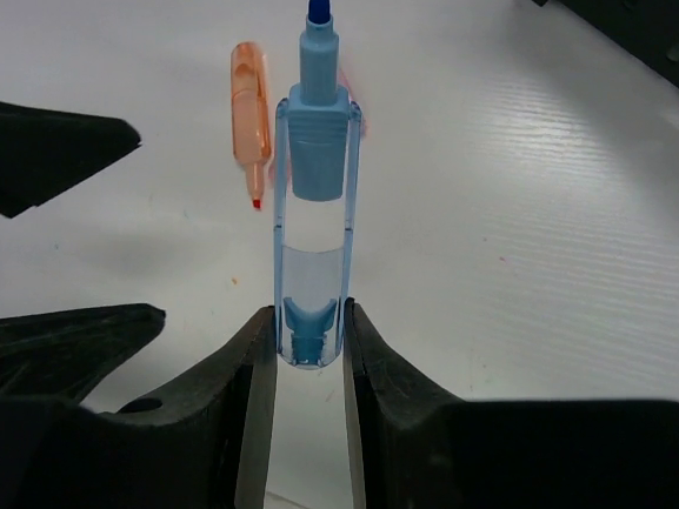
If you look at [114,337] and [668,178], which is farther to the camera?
[668,178]

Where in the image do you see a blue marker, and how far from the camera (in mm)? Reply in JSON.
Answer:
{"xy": [315, 181], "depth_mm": 139}

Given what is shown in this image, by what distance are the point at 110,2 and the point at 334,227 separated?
1.159 ft

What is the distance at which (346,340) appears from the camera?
0.384 feet

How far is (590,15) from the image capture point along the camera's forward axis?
247 millimetres

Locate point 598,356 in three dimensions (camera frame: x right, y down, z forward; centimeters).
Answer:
(14.7, 5.8, 26.7)

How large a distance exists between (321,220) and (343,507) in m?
0.247

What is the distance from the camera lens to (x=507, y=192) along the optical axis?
28.2cm

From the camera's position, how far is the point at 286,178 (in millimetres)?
144

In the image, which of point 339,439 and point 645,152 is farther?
point 339,439

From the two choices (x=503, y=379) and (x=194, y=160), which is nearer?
(x=503, y=379)

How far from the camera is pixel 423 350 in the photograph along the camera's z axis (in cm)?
29.6

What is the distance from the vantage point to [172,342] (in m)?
0.351

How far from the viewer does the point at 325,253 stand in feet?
0.460

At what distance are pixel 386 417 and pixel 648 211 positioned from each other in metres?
0.262

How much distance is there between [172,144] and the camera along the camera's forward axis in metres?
0.351

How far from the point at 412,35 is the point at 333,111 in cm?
19.7

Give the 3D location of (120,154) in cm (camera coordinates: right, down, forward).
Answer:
(-9.7, -4.4, 20.2)
